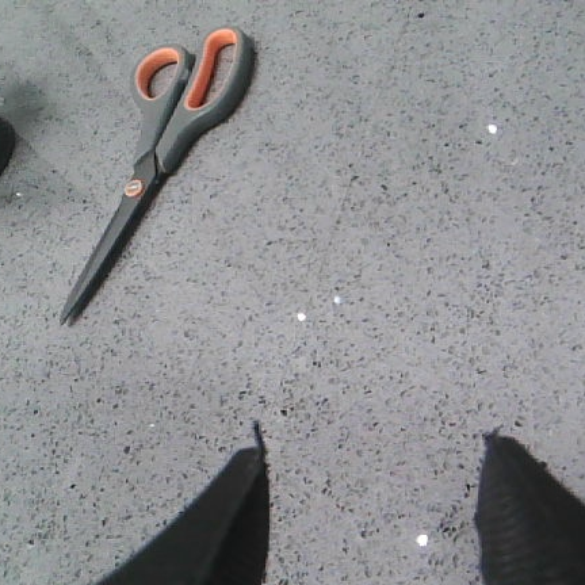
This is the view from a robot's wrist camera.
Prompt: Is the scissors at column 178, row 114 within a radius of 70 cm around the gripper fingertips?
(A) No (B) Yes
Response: B

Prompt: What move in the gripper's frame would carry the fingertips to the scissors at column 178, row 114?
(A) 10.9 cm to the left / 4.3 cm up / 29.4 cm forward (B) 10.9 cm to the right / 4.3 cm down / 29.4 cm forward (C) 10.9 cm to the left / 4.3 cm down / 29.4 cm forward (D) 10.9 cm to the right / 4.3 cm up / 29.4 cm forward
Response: A

